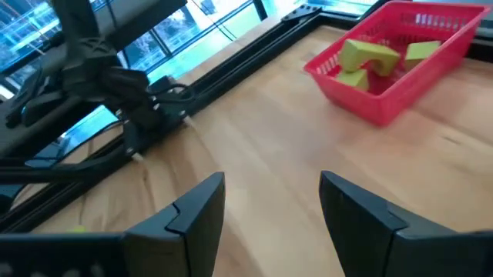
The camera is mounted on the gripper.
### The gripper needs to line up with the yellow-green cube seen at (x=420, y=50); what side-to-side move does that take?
17.5cm right to line up with the yellow-green cube seen at (x=420, y=50).

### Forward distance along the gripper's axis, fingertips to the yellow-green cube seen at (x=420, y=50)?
Around 19.5cm forward.

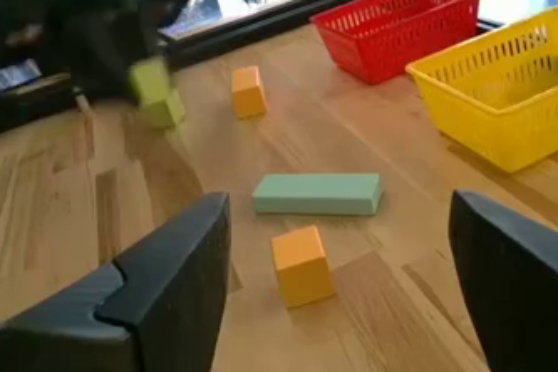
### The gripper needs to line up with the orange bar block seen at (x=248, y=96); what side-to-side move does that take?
5.8cm left to line up with the orange bar block seen at (x=248, y=96).

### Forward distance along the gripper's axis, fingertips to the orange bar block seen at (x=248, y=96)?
Around 41.4cm forward.

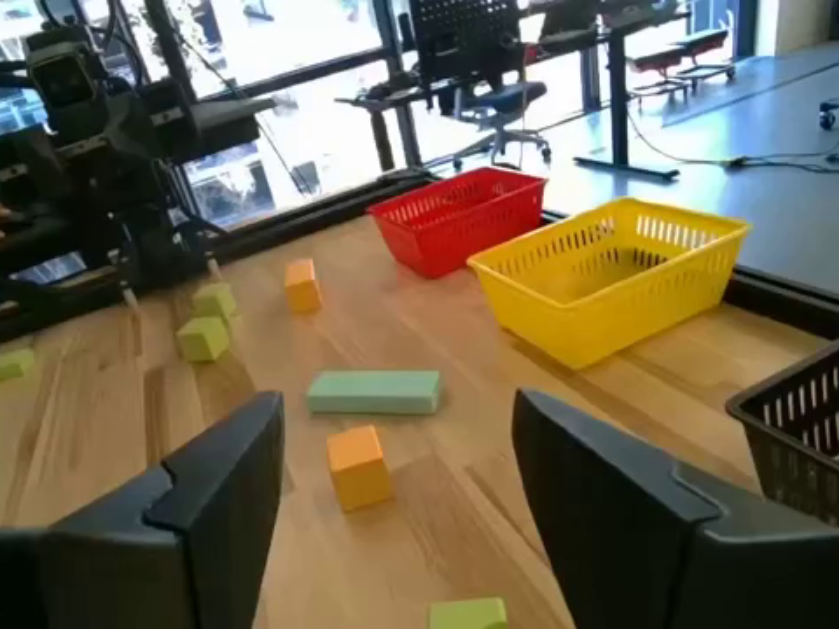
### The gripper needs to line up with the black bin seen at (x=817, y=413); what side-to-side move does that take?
20.1cm right to line up with the black bin.

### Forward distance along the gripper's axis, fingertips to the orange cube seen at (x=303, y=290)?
Around 41.4cm forward.

